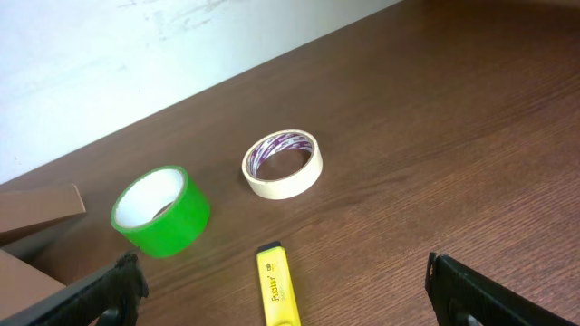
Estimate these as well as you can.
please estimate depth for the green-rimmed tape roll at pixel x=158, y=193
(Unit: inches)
14.0
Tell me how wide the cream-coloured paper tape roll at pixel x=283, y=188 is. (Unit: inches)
3.3
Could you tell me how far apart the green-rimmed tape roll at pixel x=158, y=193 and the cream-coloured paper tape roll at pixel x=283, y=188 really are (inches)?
6.3
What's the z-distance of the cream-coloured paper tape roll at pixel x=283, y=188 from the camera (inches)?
12.2
